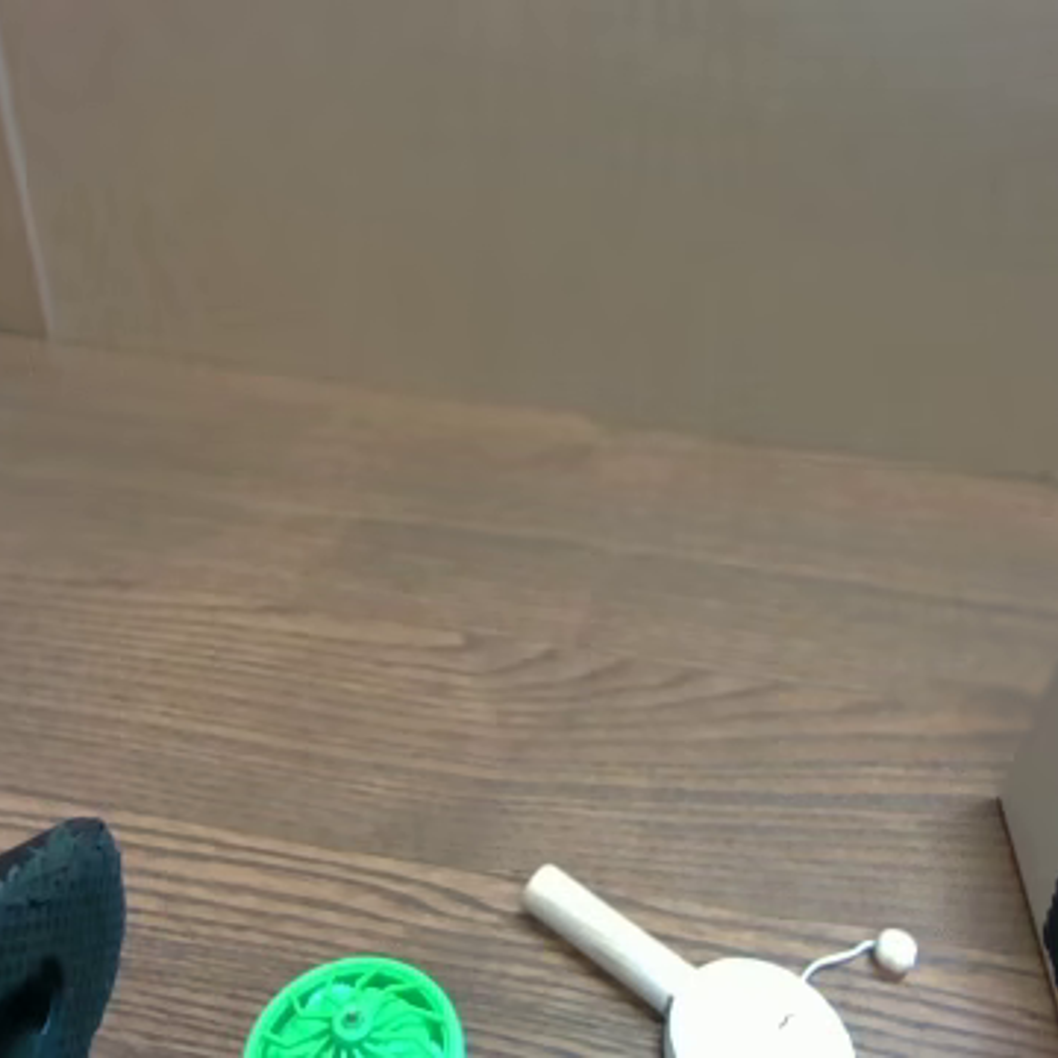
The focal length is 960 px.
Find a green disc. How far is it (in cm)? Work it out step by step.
Pixel: (365, 1009)
Edge pixels: (268, 1006), (451, 1006)
Span in the image = 451 - 268 = 183 px
Physical span: about 4.4 cm
Distance from the camera = focal length * physical span / span in the image = 960 * 4.4 / 183 = 23.1 cm
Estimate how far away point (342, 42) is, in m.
0.526
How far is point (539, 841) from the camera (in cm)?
31.5
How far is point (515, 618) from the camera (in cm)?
42.1
